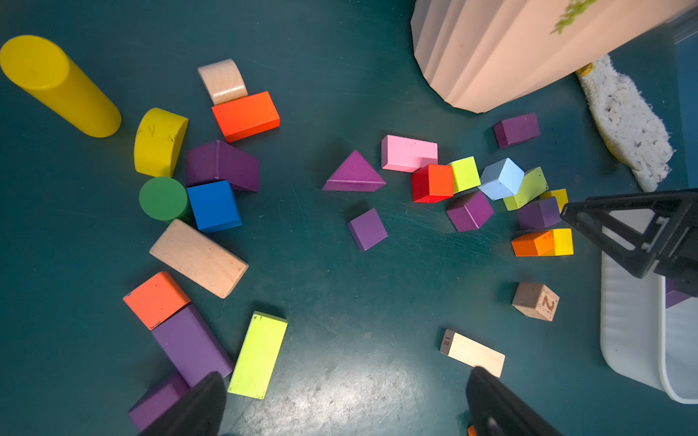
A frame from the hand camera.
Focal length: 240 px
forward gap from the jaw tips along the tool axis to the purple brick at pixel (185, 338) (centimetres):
7
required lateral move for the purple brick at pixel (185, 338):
left
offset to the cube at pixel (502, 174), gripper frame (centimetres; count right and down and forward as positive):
[+17, -2, +20]
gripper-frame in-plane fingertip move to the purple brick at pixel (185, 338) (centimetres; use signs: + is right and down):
[-12, +6]
